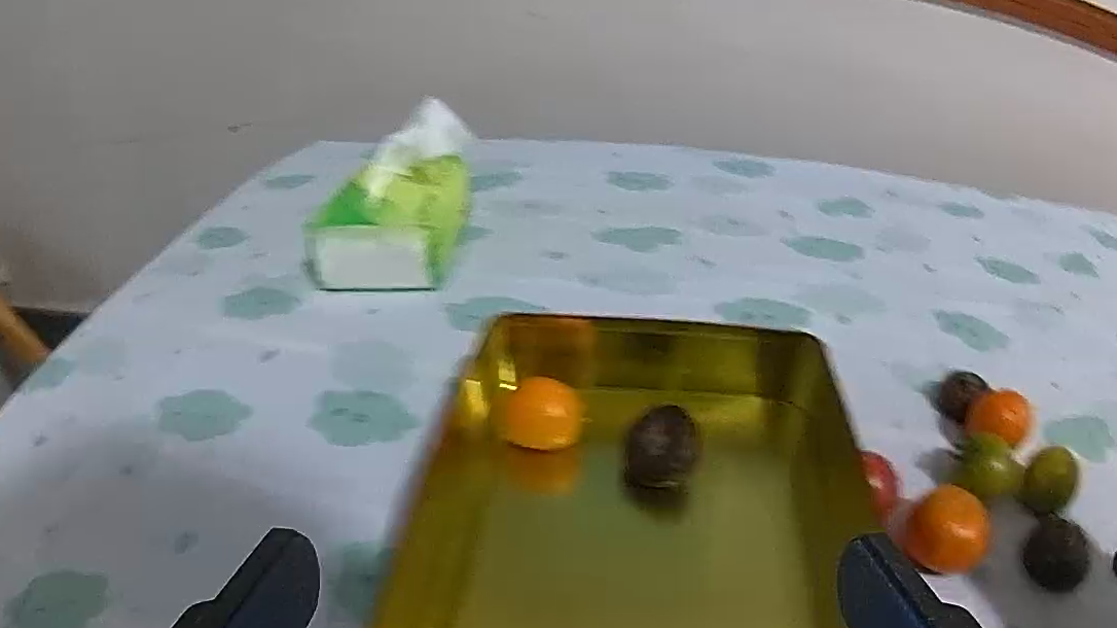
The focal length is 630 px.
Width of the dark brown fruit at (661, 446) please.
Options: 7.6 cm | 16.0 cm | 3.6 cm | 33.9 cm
3.6 cm

